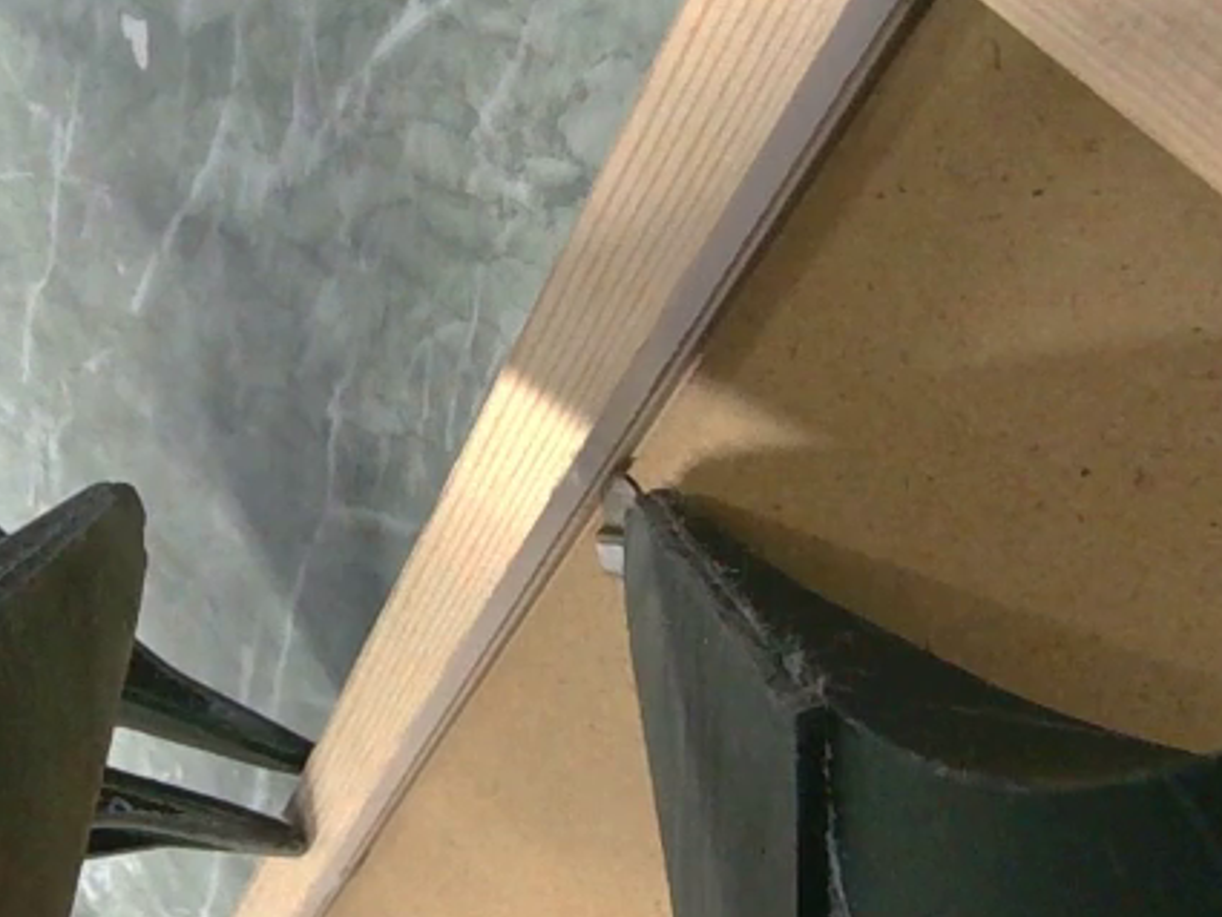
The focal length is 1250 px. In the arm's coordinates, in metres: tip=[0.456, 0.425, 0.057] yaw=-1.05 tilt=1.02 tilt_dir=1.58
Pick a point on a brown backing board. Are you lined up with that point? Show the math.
Brown backing board: pixel (1048, 418)
Where the gripper would land if lowered straight down: (525, 457)
Gap right in the image ≈ 0.059 m
Gap up in the image ≈ 0.028 m
Image right, in the arm's axes = (cos(yaw), sin(yaw)) = (cos(-1.05), sin(-1.05)) = (0.498, -0.867)
Image up, in the arm's axes = (-sin(yaw), cos(yaw)) = (0.867, 0.498)
Move = gap right × image right + gap up × image up = 0.059 × (0.498, -0.867) + 0.028 × (0.867, 0.498) = (0.054, -0.037) m
Goal = tip + move = (0.456, 0.425) + (0.054, -0.037) = (0.510, 0.388) m
Length of the move = √(0.054² + (-0.037)²) = 0.065 m
Lined up (within 0.02 m)? 0.065 ≥ 0.02, so no
